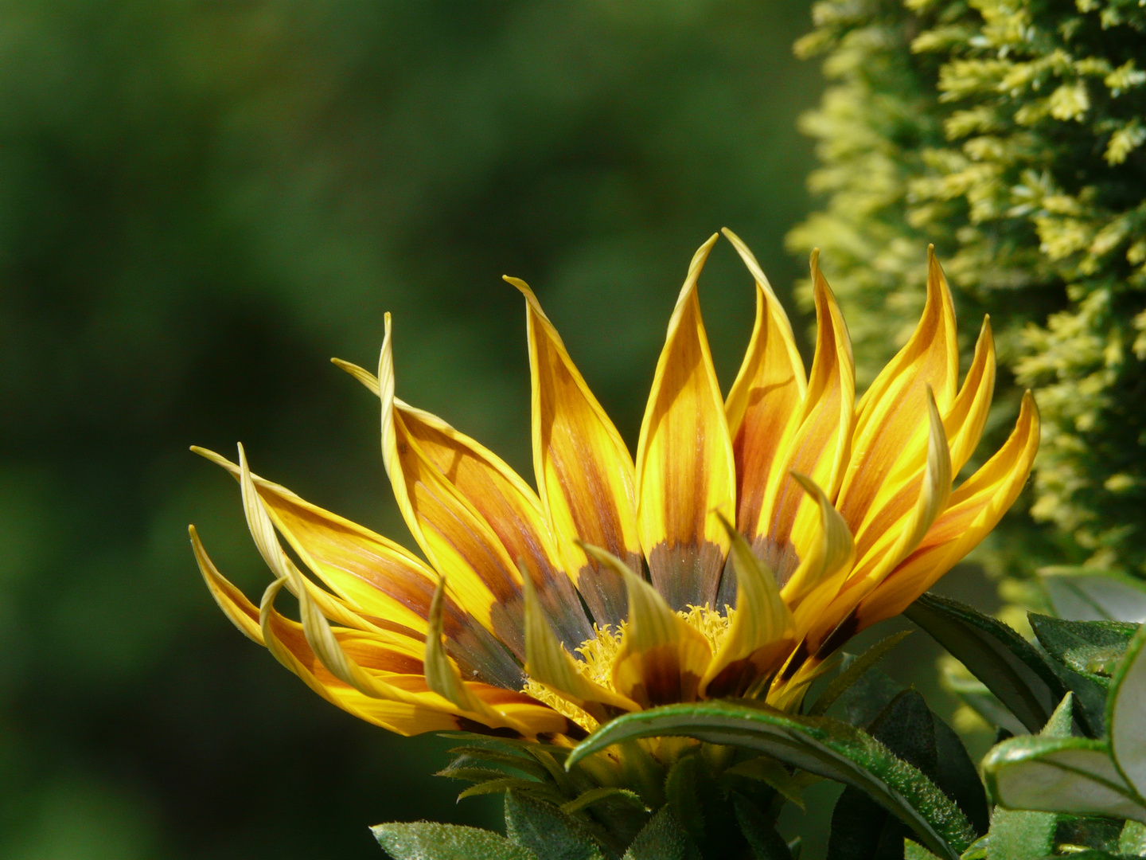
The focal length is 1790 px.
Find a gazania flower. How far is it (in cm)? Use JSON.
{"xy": [638, 534], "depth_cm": 17.1}
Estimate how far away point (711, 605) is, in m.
0.178
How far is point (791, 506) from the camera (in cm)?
16.4
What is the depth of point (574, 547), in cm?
17.1
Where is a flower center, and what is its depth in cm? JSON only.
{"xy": [609, 651], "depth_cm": 17.7}
